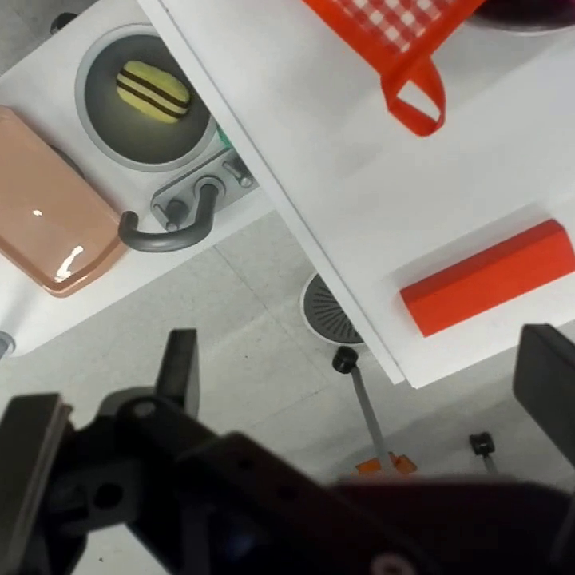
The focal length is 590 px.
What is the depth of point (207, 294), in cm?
129.9
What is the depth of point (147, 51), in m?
0.644
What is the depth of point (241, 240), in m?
1.228
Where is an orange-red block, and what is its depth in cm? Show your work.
Pixel: (530, 258)
Edge pixels: (412, 315), (569, 241)
Size in the image = √((569 - 412)² + (315 - 241)²) = 174 px
Real size ≈ 8.9 cm
Distance = focal length · real size / size in the image = 590 · 8.9 / 174 = 30.2 cm
